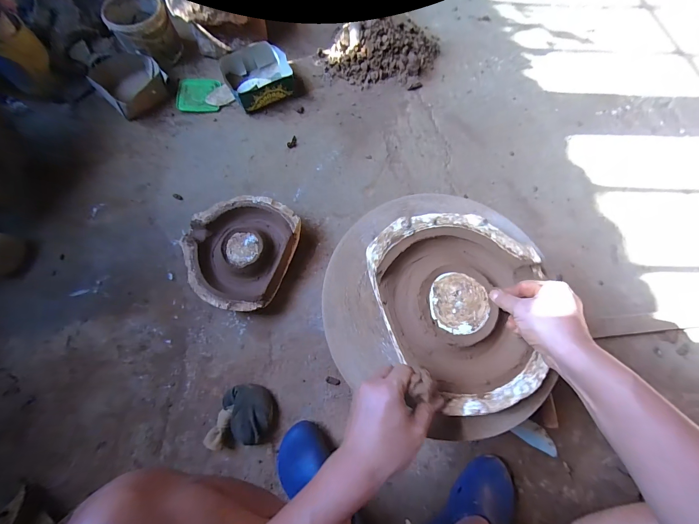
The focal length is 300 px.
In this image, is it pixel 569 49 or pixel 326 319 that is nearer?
pixel 326 319

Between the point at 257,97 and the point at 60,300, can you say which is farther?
the point at 257,97

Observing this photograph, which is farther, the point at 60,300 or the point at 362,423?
the point at 60,300

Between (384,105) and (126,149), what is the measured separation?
82.0 cm

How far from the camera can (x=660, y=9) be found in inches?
44.96

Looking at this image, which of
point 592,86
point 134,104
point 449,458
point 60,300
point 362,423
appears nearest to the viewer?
point 362,423

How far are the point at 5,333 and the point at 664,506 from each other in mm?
1211

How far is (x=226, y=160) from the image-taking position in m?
0.913

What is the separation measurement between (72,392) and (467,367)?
919mm

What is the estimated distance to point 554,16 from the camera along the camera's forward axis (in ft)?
3.658

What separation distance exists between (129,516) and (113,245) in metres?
0.746

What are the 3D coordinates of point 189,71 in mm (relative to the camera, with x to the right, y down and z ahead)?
(-547, -651, 1014)

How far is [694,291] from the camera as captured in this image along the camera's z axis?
101.1 cm

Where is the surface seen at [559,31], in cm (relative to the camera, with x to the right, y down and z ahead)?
(78.8, -86.5, 110.8)

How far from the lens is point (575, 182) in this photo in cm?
90.1

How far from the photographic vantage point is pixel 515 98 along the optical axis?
1001 mm

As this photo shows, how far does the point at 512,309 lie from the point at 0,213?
119.1cm

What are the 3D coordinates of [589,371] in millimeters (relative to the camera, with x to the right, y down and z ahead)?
(253, 116, 313)

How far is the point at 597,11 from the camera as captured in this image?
113.0 cm

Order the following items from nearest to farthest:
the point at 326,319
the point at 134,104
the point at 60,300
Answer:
the point at 326,319 < the point at 60,300 < the point at 134,104

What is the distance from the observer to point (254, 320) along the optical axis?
757 millimetres

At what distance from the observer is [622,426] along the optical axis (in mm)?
293

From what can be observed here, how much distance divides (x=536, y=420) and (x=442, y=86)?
3.375ft
